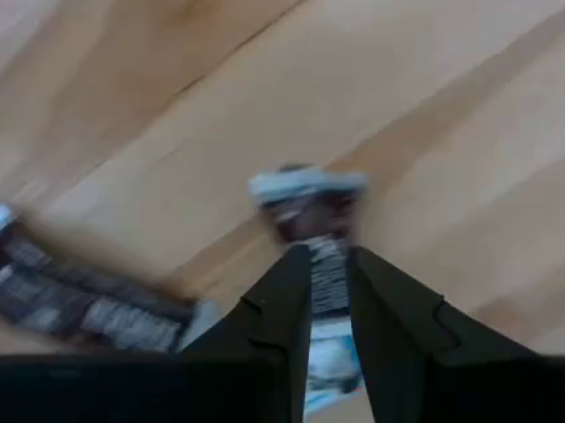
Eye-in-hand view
### What move do the gripper fingers need, in their own frame, to reach the dark mini bar at pixel <309, 218>?
0.005 metres to the left / 0.001 metres up / 0.026 metres forward

